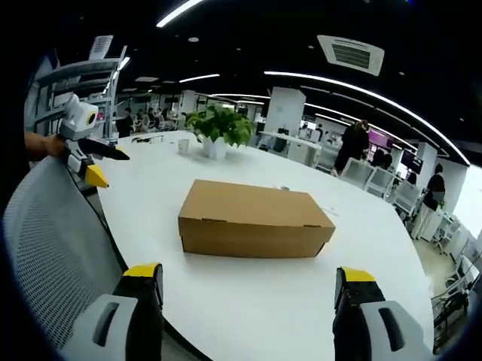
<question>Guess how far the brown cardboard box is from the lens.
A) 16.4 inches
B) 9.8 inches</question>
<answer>B</answer>
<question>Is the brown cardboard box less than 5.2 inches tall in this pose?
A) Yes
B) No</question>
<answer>A</answer>
